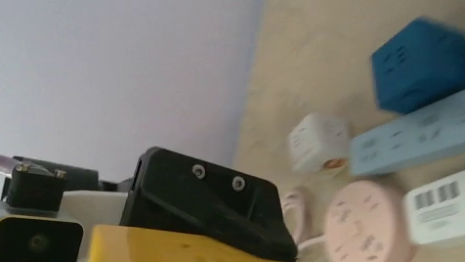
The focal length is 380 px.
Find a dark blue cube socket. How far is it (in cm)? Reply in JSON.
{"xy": [423, 65], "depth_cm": 30.7}
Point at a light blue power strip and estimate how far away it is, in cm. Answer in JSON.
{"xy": [462, 123], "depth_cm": 30.1}
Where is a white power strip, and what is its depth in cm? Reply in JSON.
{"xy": [458, 209], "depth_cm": 29.0}
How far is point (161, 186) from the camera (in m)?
0.165
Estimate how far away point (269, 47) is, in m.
0.726
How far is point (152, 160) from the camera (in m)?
0.172
